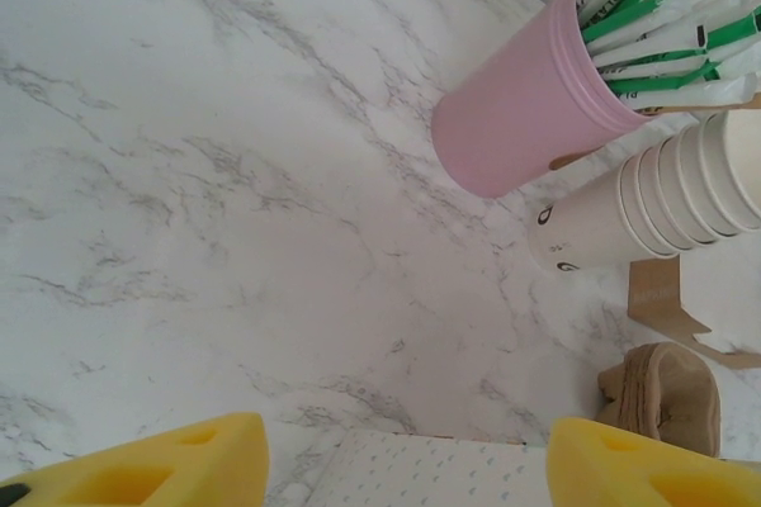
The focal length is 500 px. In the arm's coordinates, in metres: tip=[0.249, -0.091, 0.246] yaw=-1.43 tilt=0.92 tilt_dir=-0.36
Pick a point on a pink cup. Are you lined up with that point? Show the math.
Pink cup: at (537, 105)
Spot straight below the gripper: (196, 425)
Gap right in the image ≈ 0.177 m
Gap up in the image ≈ 0.216 m
Image right, in the arm's axes = (cos(yaw), sin(yaw)) = (cos(-1.43), sin(-1.43)) = (0.140, -0.990)
Image up, in the arm's axes = (-sin(yaw), cos(yaw)) = (0.990, 0.140)
Move = gap right × image right + gap up × image up = 0.177 × (0.140, -0.990) + 0.216 × (0.990, 0.140) = (0.239, -0.145) m
New position = tip + move = (0.249, -0.091) + (0.239, -0.145) = (0.488, -0.236) m
Length of the move = √(0.239² + (-0.145)²) = 0.280 m
Lined up (within 0.02 m)? 0.280 ≥ 0.02, so no
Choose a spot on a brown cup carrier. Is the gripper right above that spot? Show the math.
Brown cup carrier: at (657, 370)
Spot straight below the gripper: (196, 425)
Gap right in the image ≈ 0.346 m
Gap up in the image ≈ 0.048 m
Image right, in the arm's axes = (cos(yaw), sin(yaw)) = (cos(-1.43), sin(-1.43)) = (0.140, -0.990)
Image up, in the arm's axes = (-sin(yaw), cos(yaw)) = (0.990, 0.140)
Move = gap right × image right + gap up × image up = 0.346 × (0.140, -0.990) + 0.048 × (0.990, 0.140) = (0.096, -0.336) m
New position = tip + move = (0.249, -0.091) + (0.096, -0.336) = (0.345, -0.427) m
Length of the move = √(0.096² + (-0.336)²) = 0.349 m
Lined up (within 0.02 m)? 0.349 ≥ 0.02, so no
